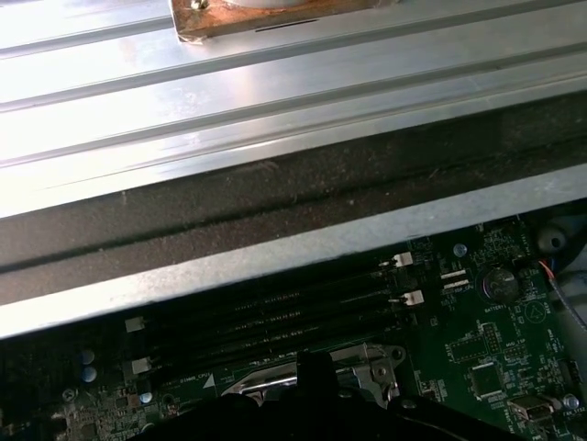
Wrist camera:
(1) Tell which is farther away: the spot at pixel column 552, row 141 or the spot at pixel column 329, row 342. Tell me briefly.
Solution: The spot at pixel column 329, row 342, by depth.
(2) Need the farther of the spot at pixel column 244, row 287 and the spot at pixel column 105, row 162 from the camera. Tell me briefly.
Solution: I'd go with the spot at pixel column 105, row 162.
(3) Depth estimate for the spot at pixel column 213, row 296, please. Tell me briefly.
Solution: Maybe 20.2 cm.
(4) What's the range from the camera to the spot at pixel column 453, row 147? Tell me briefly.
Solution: Its depth is about 6.1 cm.
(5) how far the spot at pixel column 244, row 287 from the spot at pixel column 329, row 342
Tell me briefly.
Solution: I'd say 5.6 cm.
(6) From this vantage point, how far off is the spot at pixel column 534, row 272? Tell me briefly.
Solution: 21.0 cm or so.
